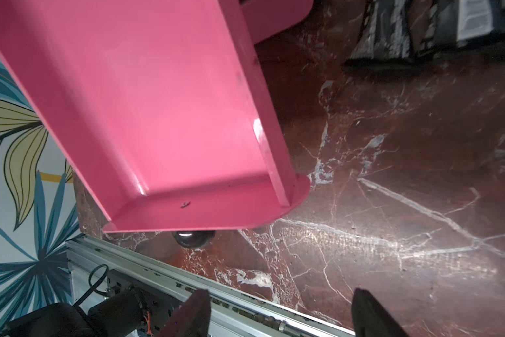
### find the forward offset of the pink drawer at (158, 101) from the fingertips along the gripper's pointing direction
(in inches) Tell me briefly.
Looks like 3.5 inches.

### How much lateral travel brings the tool tip in line with the pink drawer at (158, 101)? (in inches) Tell me briefly.
Close to 3.3 inches to the left.

